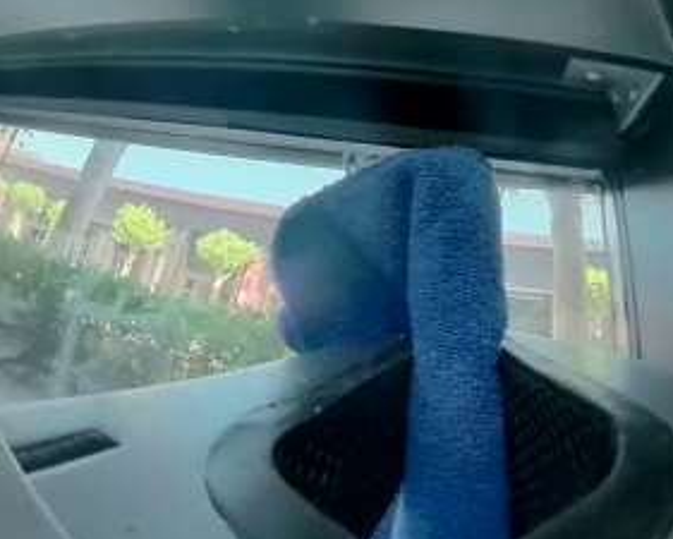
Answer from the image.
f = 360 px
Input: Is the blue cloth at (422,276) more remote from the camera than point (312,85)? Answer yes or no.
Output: No.
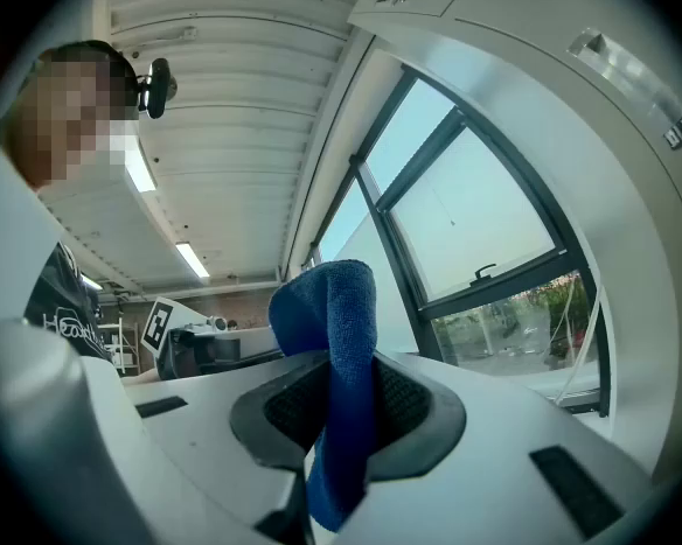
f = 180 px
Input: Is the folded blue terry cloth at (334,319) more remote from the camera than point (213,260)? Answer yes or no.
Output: No.
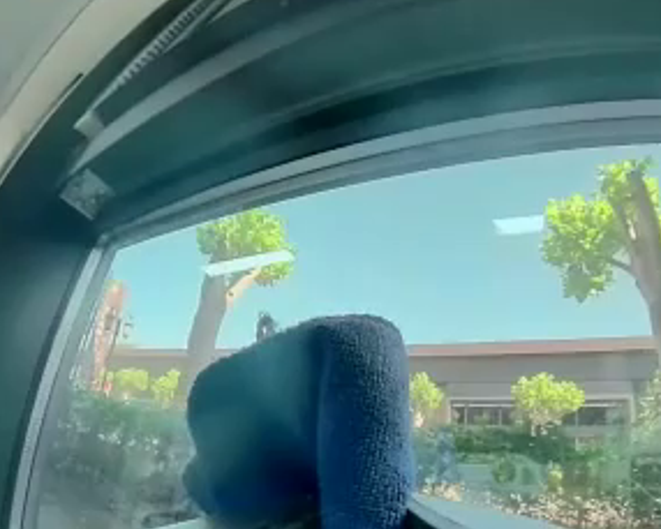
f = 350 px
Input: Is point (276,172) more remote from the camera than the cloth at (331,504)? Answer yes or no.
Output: Yes.
